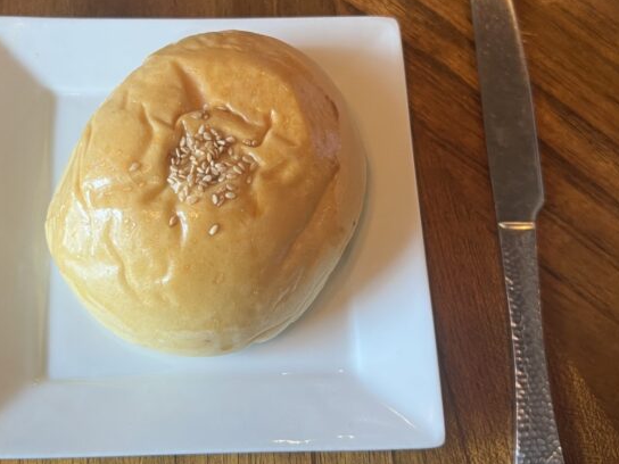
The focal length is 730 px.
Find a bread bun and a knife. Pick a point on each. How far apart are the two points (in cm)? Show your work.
Bread bun: pixel (214, 207), depth ≈ 21.9 cm
Knife: pixel (520, 267), depth ≈ 27.1 cm
Offset in the image plane ≈ 11.5 cm
Depth offset = 27.1 - 21.9 = 5.2 cm
Distance = √(offset in the image plane² + depth offset²) = √(11.5² + 5.2²) = 12.6 cm
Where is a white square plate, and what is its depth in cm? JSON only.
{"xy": [133, 386], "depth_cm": 24.3}
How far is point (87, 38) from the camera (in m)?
0.27
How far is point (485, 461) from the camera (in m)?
0.26
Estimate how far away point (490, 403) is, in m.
0.26
